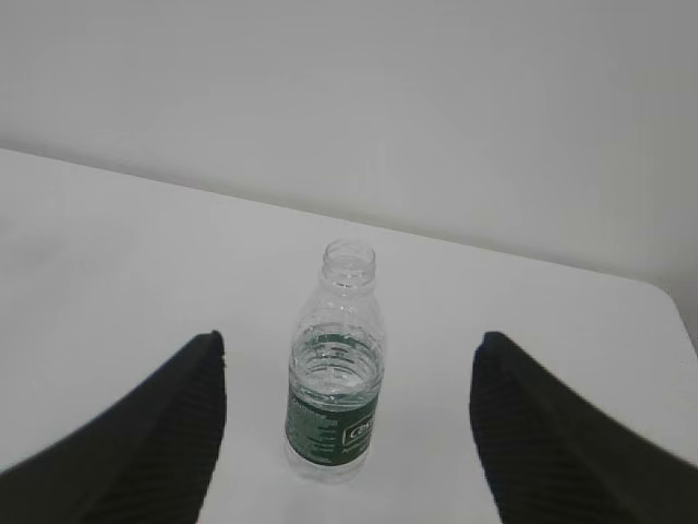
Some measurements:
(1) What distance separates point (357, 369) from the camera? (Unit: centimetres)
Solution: Roughly 32 cm.
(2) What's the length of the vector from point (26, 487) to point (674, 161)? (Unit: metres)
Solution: Roughly 0.60 m.
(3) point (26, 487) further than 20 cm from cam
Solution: No.
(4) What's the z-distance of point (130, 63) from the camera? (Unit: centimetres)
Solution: Roughly 60 cm.
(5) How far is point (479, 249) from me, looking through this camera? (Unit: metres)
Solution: Roughly 0.61 m.
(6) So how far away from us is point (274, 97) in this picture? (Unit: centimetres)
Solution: Roughly 59 cm.
